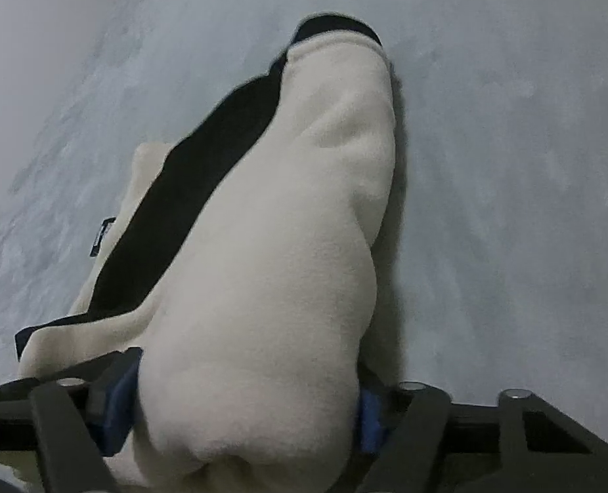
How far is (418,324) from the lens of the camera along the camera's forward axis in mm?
165

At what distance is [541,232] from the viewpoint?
5.97 inches

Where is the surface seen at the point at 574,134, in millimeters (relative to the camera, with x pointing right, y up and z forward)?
(102, 41, 160)

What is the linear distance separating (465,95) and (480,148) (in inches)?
1.36

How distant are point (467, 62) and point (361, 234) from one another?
0.417ft

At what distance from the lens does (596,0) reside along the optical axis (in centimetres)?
18.0

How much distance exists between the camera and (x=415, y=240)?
18.4 cm

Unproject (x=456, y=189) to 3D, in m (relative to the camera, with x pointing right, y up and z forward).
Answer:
(0.060, 0.022, 0.184)

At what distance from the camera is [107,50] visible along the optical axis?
836 millimetres

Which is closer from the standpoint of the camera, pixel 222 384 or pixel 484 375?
pixel 222 384

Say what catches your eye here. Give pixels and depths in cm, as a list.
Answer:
- bed cover (562, 119): 16.6 cm

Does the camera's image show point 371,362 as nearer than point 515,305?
No

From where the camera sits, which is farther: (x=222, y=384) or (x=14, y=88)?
(x=14, y=88)

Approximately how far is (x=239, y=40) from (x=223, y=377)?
37.0cm

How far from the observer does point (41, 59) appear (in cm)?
159.3

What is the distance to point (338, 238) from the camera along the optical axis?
0.134 metres

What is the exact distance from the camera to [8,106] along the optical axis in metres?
1.434

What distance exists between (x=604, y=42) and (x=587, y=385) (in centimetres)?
14.4
